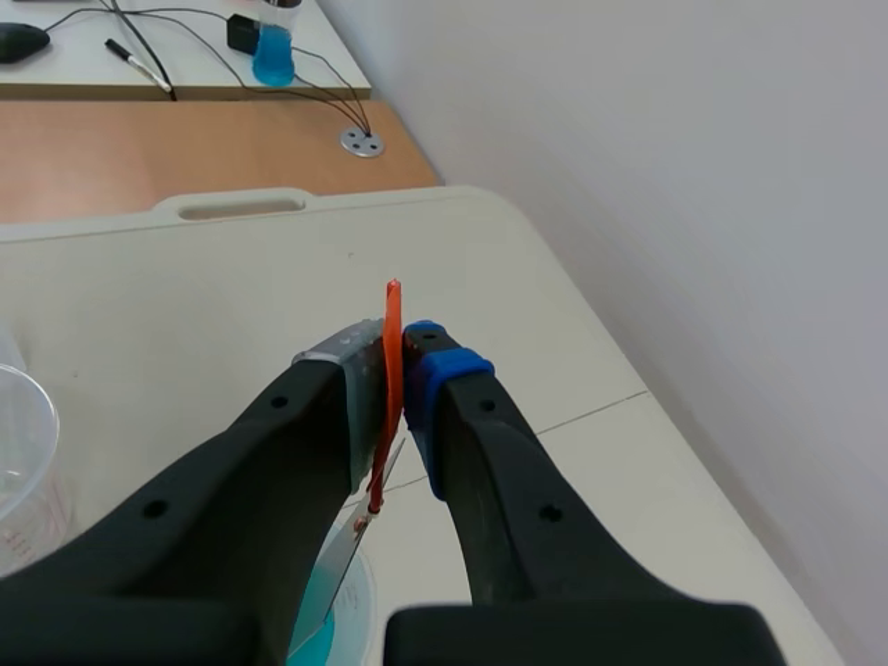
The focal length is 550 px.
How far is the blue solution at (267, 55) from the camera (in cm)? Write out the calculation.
Actual size: about 6.0 cm
Opposite edges: (254, 55), (292, 55)
Apparent size = 292 - 254 = 38 px
Distance from the camera = focal length * actual size / apparent size = 550 * 6.0 / 38 = 86.8 cm
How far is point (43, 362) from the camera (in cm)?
33.4
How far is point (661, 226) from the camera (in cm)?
58.8
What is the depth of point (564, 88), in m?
0.65
